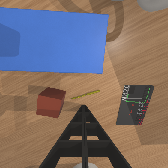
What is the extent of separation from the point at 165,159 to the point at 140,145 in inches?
3.68

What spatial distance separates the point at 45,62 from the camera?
0.08 meters

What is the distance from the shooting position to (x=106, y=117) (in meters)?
0.15

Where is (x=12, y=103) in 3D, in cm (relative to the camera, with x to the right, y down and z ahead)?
(-12.5, 3.4, 13.1)

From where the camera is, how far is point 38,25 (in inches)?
2.65

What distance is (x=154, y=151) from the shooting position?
0.18m

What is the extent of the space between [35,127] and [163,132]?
10.66 inches

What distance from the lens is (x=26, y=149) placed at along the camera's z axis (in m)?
0.16

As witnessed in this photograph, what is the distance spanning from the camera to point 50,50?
0.07m

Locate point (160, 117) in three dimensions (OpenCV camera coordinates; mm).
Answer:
(156, 69, 152)

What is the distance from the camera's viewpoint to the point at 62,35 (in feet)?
0.23

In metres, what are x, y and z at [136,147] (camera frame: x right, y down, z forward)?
(0.122, 0.147, 0.174)

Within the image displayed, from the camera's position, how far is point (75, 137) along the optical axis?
159mm

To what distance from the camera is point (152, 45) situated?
111mm
